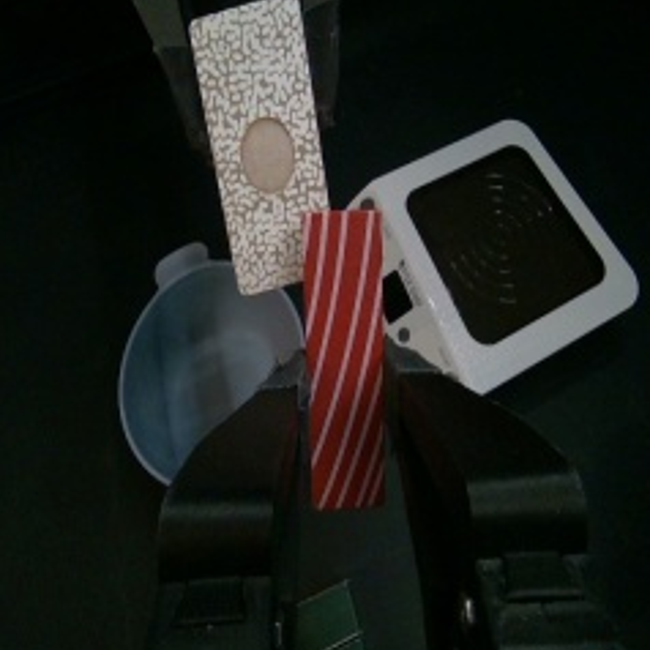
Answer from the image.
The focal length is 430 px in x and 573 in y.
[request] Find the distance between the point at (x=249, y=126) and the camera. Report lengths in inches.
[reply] 5.2
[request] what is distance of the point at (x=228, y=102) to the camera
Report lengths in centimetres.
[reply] 13.1
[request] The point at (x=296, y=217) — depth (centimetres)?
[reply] 13.5
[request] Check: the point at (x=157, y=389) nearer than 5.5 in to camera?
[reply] no
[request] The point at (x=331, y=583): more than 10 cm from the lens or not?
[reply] yes
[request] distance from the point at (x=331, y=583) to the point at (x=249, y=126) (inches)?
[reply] 8.7
